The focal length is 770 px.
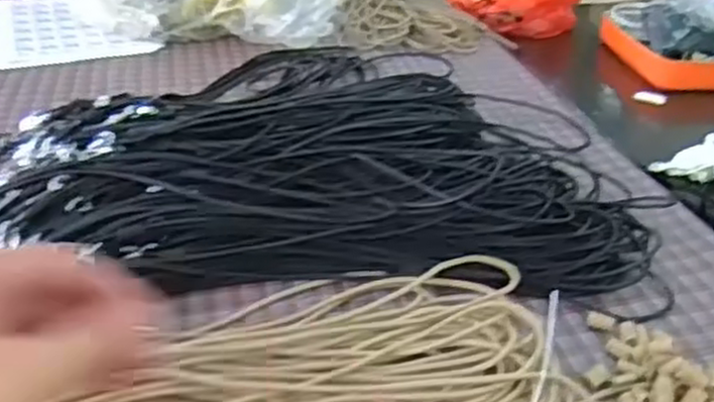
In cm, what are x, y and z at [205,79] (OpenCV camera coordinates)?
(-20.5, -16.6, 106.5)

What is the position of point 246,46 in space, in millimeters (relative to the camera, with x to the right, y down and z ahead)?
(-165, -232, 1166)

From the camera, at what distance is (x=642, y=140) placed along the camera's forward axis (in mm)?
1279

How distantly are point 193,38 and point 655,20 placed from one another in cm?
73.1

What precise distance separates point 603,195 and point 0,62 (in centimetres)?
83.9

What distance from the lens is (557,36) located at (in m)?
1.37

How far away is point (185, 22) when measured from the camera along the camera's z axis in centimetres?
115.4

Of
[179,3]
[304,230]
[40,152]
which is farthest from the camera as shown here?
[179,3]

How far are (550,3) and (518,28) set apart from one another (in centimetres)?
6.9

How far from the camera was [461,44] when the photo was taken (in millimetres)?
1192

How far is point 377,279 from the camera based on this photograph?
64.1cm

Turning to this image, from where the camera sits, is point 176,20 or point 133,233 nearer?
point 133,233

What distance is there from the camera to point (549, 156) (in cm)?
79.2

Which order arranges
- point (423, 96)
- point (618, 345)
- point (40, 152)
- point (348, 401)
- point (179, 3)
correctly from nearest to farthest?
point (348, 401), point (618, 345), point (40, 152), point (423, 96), point (179, 3)

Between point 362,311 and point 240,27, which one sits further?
point 240,27

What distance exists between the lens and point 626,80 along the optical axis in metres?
1.27

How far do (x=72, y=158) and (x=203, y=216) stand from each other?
188 millimetres

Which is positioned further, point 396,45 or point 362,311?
point 396,45

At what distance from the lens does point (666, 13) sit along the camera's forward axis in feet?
3.91

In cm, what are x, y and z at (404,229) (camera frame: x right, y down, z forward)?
(4.2, 2.5, 66.1)

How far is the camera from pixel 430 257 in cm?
65.4

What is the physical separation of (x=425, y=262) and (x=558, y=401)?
0.602 feet

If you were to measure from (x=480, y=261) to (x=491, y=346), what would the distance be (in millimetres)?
119
